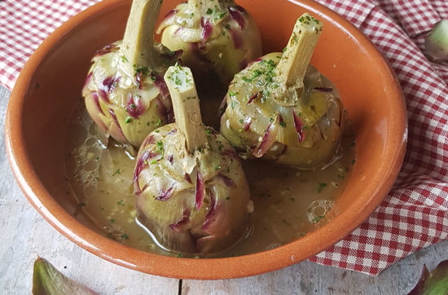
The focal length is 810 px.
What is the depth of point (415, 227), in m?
0.551
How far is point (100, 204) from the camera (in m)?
0.518
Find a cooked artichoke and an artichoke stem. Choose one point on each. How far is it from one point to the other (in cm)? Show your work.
Cooked artichoke: at (191, 178), depth ≈ 46.5 cm
Artichoke stem: at (296, 59), depth ≈ 47.8 cm
Difference across the image ≈ 9.4 cm
Depth difference = 47.8 − 46.5 = 1.3 cm
Straight-line distance = √(difference across the image² + depth difference²) = √(9.4² + 1.3²) = 9.5 cm
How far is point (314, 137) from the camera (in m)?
0.500
